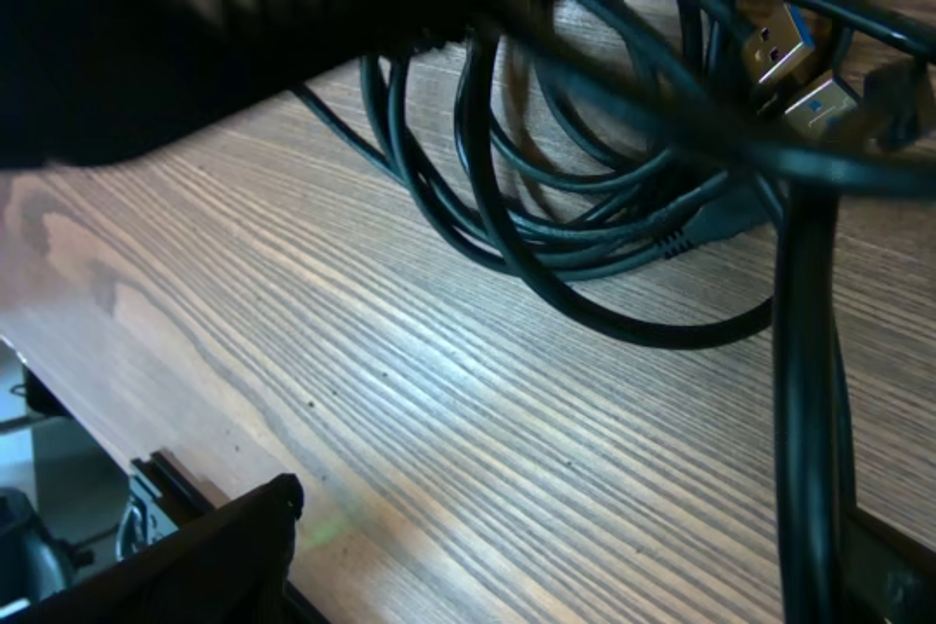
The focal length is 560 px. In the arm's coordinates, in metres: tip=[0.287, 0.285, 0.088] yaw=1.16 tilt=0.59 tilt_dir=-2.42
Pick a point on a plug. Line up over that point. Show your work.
Plug: pixel (825, 101)
Going straight down, the gripper lands at: (712, 369)
Gap right in the image ~ 0.028 m
Gap up in the image ~ 0.076 m
Image right, in the arm's axes = (cos(yaw), sin(yaw)) = (cos(1.16), sin(1.16)) = (0.399, 0.917)
Image up, in the arm's axes = (-sin(yaw), cos(yaw)) = (-0.917, 0.399)
Move = gap right * image right + gap up * image up = 0.028 * (0.399, 0.917) + 0.076 * (-0.917, 0.399) = (-0.059, 0.056) m
Goal = tip + move = (0.287, 0.285) + (-0.059, 0.056) = (0.228, 0.341) m
Distance to move = sqrt((-0.059)**2 + 0.056**2) = 0.081 m
Lined up to begin with (within 0.02 m)? 0.081 >= 0.02, so no
